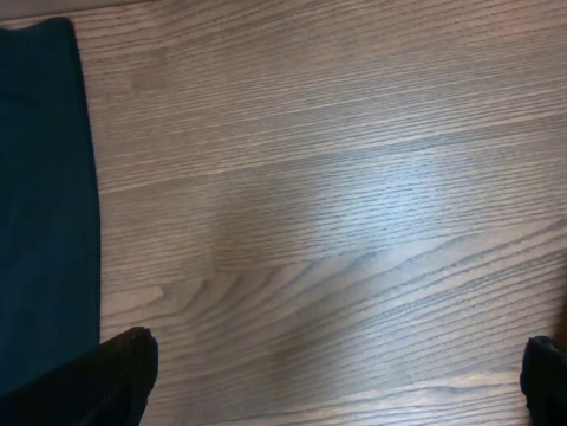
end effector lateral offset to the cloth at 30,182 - left 26 cm
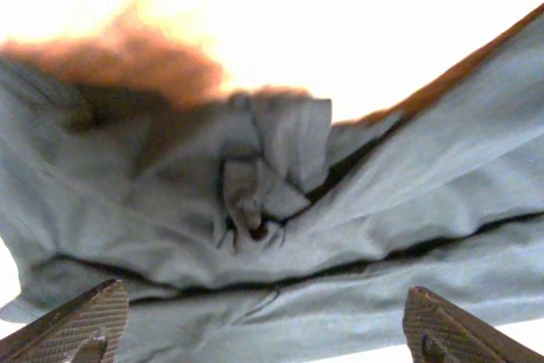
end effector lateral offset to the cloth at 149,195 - left 8 cm
